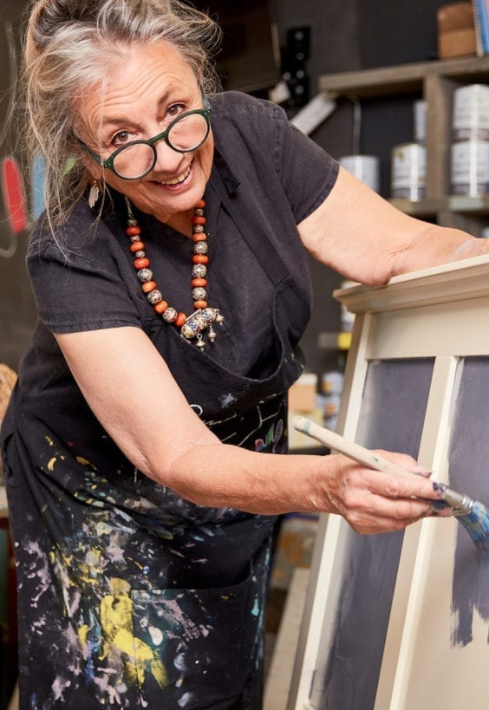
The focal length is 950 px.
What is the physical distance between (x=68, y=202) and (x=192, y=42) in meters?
0.29

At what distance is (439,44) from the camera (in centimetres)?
330

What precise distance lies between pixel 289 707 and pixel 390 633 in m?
0.41

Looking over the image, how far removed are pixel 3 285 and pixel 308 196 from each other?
3.32 meters

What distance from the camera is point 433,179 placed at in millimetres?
3131

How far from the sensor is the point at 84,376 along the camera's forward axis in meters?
1.22

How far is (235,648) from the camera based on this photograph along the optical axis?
150 cm

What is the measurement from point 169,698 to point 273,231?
0.71 meters

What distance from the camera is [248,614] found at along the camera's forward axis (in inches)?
60.0

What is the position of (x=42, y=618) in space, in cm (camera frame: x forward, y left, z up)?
(146, 31, -41)

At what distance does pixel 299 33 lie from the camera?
12.3ft

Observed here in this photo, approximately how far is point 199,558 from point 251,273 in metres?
0.45

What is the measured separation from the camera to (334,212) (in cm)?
141

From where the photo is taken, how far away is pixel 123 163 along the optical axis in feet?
4.01

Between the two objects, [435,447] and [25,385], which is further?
[25,385]

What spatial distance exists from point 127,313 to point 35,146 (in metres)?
0.32

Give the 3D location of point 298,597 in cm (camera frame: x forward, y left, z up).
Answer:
(269, -15, -69)

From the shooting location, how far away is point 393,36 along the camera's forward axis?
3567 millimetres

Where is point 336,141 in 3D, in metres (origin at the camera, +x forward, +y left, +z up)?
(3.71, -0.36, 0.83)

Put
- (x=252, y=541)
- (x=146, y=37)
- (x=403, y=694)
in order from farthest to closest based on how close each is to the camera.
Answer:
1. (x=252, y=541)
2. (x=146, y=37)
3. (x=403, y=694)

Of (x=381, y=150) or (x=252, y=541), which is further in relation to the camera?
(x=381, y=150)

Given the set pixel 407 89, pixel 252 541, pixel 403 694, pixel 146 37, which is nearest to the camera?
pixel 403 694
